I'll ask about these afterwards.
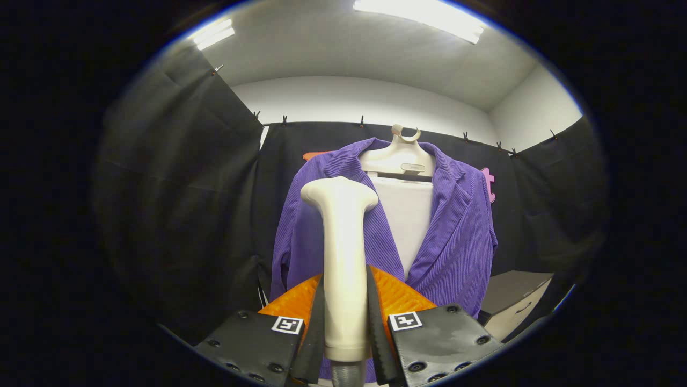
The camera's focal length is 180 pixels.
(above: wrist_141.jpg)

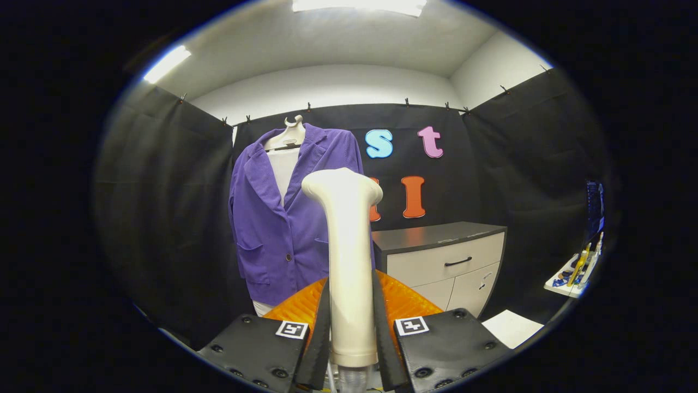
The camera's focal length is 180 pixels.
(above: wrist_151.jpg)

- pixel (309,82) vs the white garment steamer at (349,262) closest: white garment steamer at (349,262)
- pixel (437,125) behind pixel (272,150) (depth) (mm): 619
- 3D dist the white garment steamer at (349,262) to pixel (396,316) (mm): 57
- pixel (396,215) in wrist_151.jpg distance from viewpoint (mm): 1141
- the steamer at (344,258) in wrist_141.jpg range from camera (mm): 122
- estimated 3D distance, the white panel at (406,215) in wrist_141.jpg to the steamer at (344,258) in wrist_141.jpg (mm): 189
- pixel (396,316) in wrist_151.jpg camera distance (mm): 76
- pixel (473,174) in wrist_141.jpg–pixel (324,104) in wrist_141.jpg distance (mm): 1540
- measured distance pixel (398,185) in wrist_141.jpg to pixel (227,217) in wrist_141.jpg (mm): 856
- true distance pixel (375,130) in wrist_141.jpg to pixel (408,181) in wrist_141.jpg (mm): 930
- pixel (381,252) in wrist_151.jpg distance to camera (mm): 478
